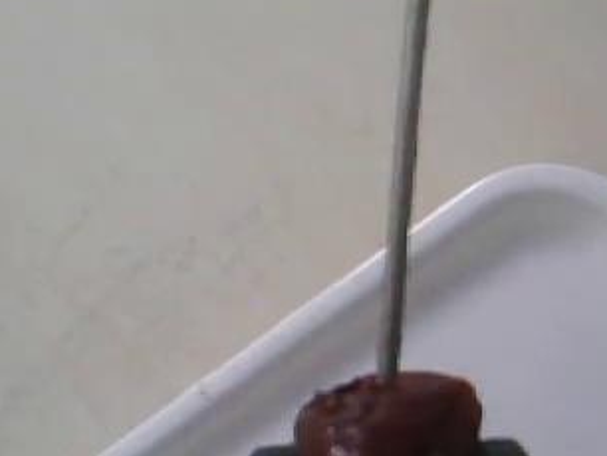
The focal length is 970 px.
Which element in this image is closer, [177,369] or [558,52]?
[558,52]

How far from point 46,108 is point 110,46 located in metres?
0.025

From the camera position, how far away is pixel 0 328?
0.912 feet

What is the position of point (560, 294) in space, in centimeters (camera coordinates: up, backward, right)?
(-1.6, -23.7, 6.3)

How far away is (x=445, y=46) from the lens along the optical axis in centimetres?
24.5

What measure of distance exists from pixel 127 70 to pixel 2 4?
0.040m

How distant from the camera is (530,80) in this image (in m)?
0.240

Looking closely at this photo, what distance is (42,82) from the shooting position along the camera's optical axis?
0.273 metres

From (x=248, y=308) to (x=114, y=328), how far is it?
0.127 feet

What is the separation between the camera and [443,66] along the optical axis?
245mm

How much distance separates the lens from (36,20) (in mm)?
273

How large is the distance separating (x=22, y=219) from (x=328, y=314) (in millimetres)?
91

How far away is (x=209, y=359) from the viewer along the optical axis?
0.262 meters

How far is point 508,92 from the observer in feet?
0.791

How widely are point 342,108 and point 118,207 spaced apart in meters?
0.067

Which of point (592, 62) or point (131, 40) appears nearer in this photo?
point (592, 62)

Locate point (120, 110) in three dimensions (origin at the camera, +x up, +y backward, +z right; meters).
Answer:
(0.032, -0.268, -0.049)

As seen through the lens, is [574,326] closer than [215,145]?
Yes

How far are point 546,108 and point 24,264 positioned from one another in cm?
14.7

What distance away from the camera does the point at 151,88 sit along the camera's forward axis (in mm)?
266

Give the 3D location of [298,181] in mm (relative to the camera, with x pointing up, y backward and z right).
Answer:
(12, -256, -1)
